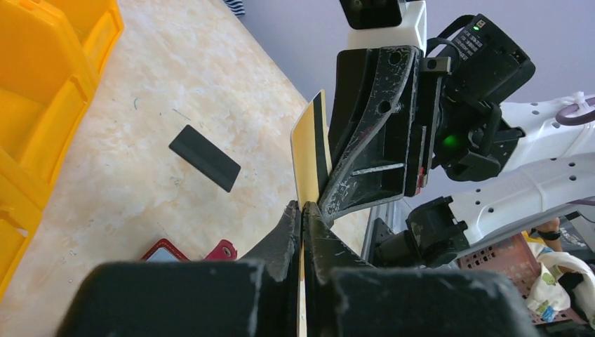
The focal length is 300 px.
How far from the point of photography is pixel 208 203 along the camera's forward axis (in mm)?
326

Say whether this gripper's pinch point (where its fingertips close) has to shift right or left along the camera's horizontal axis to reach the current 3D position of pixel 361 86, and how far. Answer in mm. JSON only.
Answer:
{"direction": "right", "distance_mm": 39}

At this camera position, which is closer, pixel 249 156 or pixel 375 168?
pixel 375 168

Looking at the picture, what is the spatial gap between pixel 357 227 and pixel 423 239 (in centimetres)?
12.3

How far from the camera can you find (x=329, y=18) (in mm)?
691

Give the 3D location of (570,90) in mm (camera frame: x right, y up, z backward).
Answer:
(537, 157, -601)

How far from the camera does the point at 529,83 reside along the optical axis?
2.021 feet

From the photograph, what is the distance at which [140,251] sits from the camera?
24.6 cm

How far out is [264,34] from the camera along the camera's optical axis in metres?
0.75

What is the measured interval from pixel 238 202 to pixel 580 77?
2.288 feet

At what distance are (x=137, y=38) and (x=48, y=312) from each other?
33.3cm

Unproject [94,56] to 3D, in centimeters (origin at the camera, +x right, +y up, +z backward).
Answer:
(-18.5, 9.9, -26.6)

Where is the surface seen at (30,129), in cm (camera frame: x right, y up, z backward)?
(-21.0, 3.0, -23.1)

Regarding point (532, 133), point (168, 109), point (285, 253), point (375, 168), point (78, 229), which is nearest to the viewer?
point (285, 253)

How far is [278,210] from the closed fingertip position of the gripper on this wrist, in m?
0.26

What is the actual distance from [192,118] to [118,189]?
0.482ft

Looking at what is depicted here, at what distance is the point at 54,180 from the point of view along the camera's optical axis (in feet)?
0.66

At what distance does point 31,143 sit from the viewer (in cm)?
18.7

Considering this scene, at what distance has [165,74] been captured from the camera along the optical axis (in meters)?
0.39

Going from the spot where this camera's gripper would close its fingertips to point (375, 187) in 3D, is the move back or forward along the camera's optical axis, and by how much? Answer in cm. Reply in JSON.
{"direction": "forward", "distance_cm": 5.9}

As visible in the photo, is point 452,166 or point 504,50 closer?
point 504,50

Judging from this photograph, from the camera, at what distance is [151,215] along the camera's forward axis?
271 mm

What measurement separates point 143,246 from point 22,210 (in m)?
0.10

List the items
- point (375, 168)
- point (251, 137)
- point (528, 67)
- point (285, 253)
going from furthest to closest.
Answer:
point (251, 137), point (528, 67), point (375, 168), point (285, 253)

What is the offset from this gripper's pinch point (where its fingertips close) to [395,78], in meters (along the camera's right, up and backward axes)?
(0.058, 0.075, -0.038)

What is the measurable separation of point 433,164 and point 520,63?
0.370 feet
